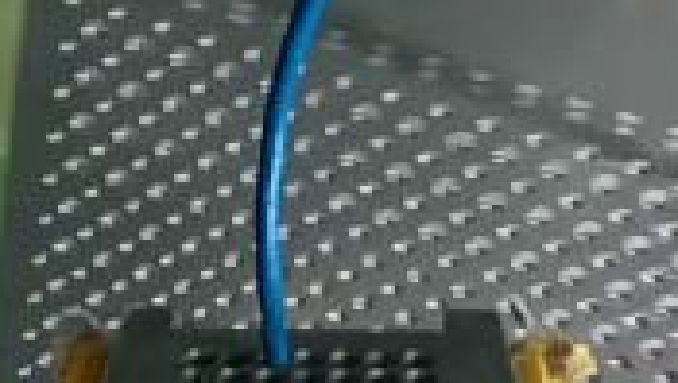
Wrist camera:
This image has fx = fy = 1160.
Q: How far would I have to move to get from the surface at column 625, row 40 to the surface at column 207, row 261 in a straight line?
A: approx. 8.3 inches
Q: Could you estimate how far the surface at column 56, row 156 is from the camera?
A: approx. 22.0 inches
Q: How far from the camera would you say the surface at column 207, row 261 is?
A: approx. 21.7 inches
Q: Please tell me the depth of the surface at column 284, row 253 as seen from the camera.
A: approx. 21.2 inches
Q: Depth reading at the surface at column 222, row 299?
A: approx. 21.8 inches
